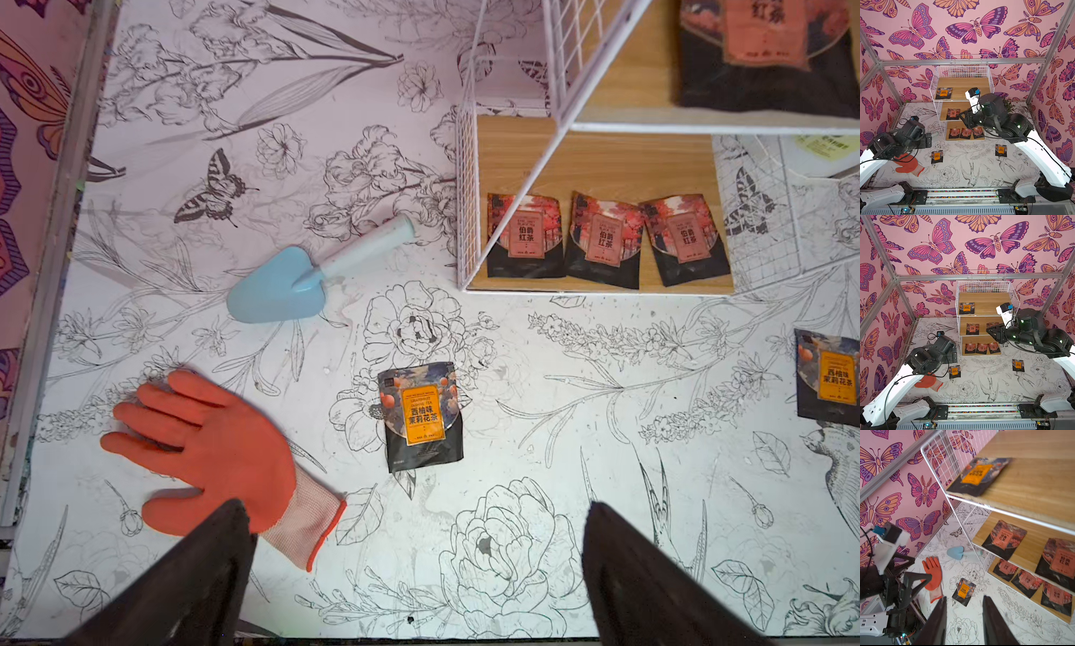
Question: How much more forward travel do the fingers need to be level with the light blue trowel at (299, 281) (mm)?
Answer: Close to 285 millimeters.

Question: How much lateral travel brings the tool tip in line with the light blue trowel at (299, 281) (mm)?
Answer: 122 millimeters to the left, roughly.

